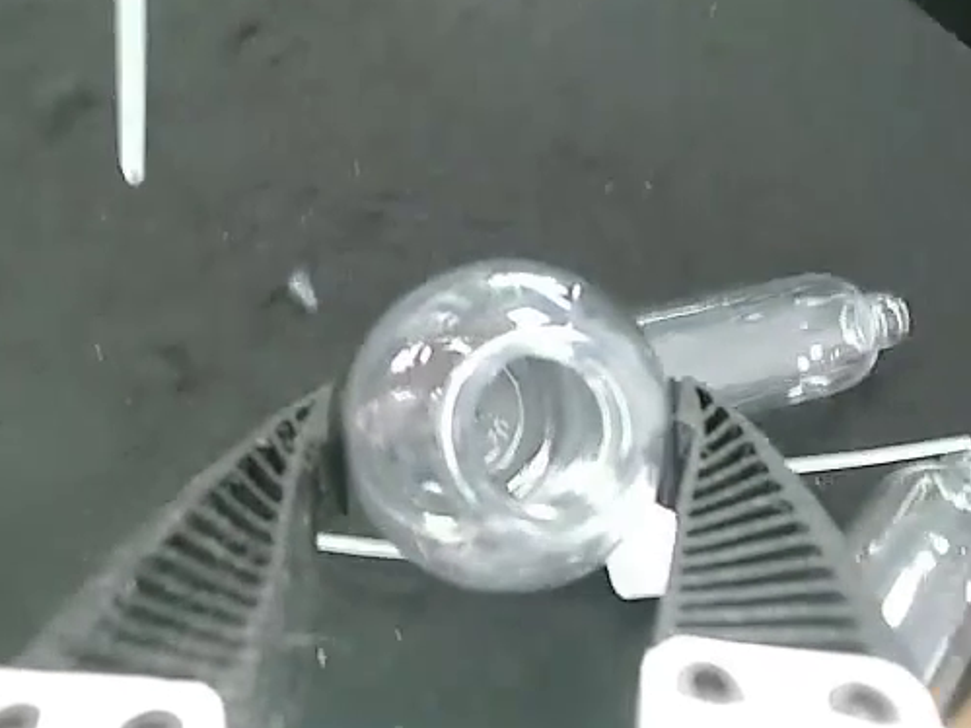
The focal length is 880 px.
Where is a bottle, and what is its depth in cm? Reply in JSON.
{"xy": [783, 341], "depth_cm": 29.9}
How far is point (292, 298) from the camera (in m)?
0.296
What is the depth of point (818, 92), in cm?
38.4
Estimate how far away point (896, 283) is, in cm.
33.7
